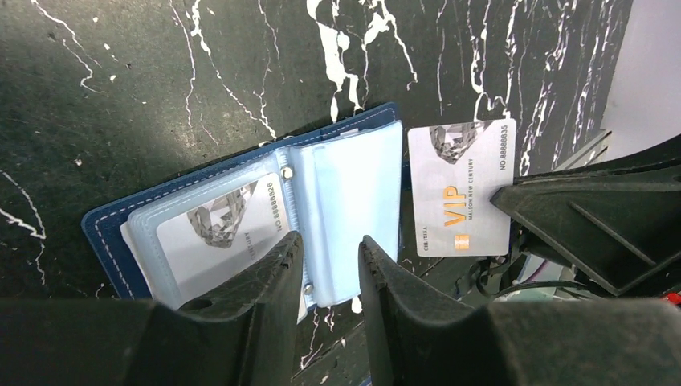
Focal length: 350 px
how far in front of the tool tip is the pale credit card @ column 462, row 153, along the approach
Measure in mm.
Something like 53 millimeters.
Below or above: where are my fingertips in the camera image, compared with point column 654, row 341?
The fingertips appear above point column 654, row 341 in the camera image.
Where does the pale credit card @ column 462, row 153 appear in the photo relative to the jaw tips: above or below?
In the photo, the pale credit card @ column 462, row 153 is above the jaw tips.
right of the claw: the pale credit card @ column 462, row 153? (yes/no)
Yes
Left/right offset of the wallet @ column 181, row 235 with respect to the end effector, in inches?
Roughly 2 inches to the left for the wallet @ column 181, row 235.
